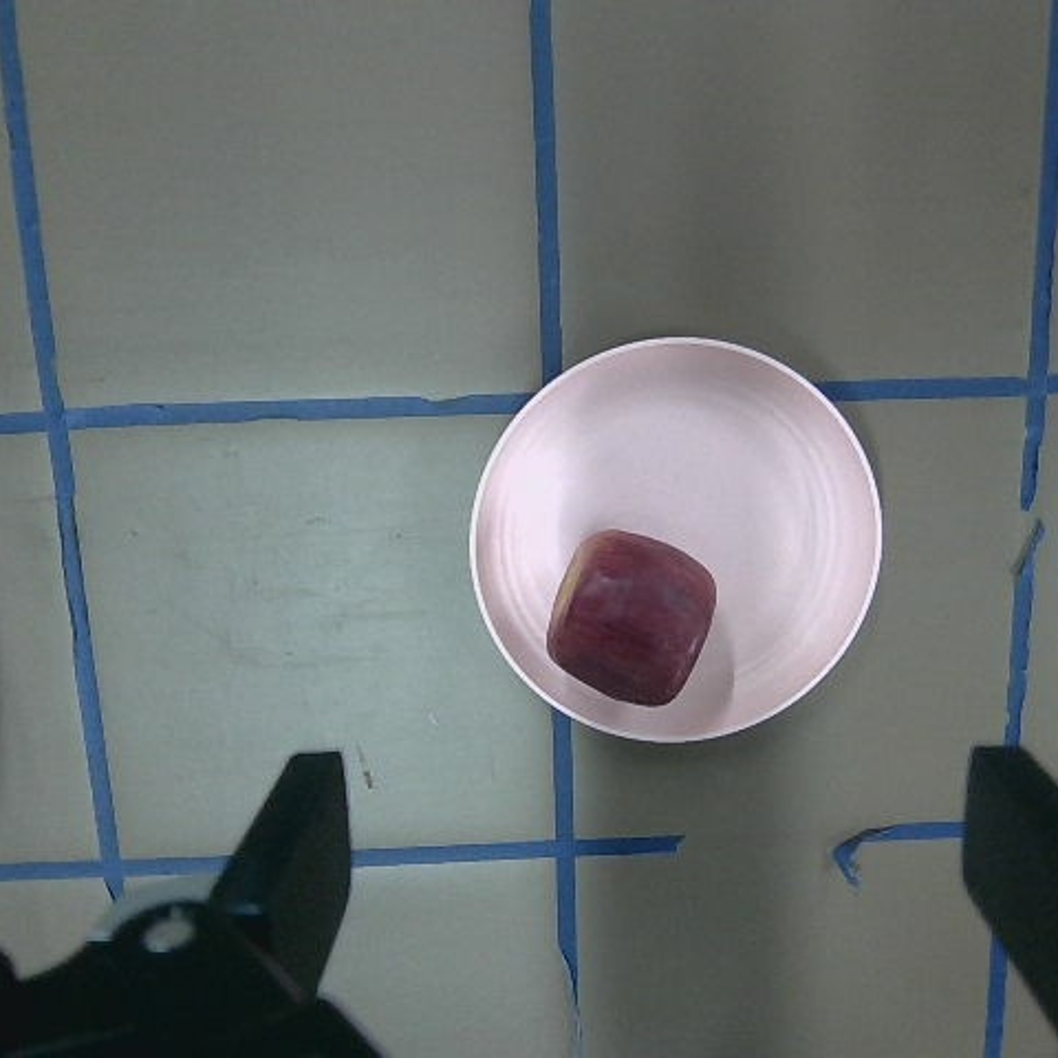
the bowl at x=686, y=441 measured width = 8 inches
